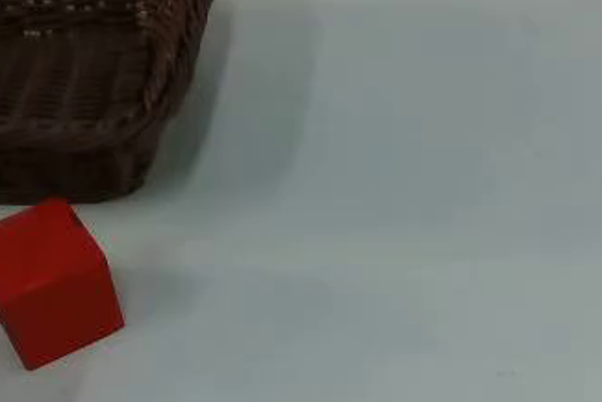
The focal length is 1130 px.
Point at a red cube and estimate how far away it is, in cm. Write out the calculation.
Pixel: (41, 267)
Opposite edges: (16, 213), (79, 347)
Span in the image = √((79 - 16)² + (347 - 213)²) = 148 px
Actual span ≈ 6.6 cm
Distance from the camera = focal length · actual span / span in the image = 1130 · 6.6 / 148 = 50.4 cm
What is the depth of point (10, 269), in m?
0.490
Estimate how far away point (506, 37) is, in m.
0.653
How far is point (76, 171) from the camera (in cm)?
55.7
